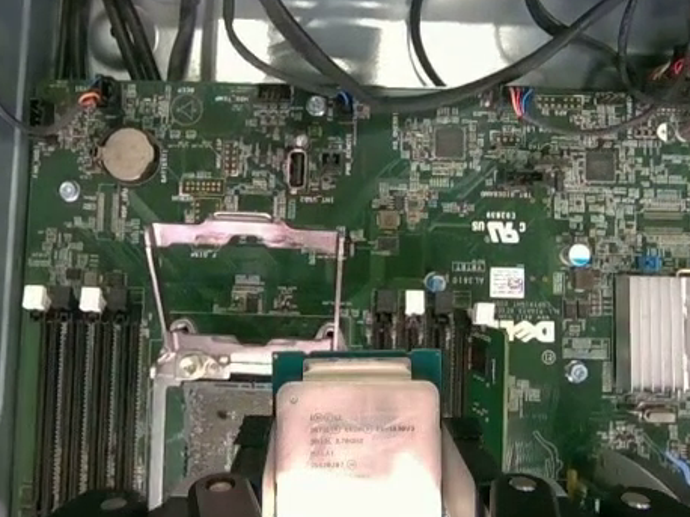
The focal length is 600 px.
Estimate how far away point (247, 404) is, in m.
0.219
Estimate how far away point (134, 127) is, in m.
0.232
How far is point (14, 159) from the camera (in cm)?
22.3
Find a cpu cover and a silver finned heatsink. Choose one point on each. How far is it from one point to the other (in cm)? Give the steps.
Cpu cover: pixel (184, 234), depth ≈ 22.8 cm
Silver finned heatsink: pixel (684, 335), depth ≈ 21.2 cm
Gap in the image plane ≈ 18.6 cm
Depth gap = 22.8 - 21.2 = 1.6 cm
Total distance = sqrt(gap in the image plane^2 + depth gap^2) = sqrt(18.6^2 + 1.6^2) = 18.7 cm
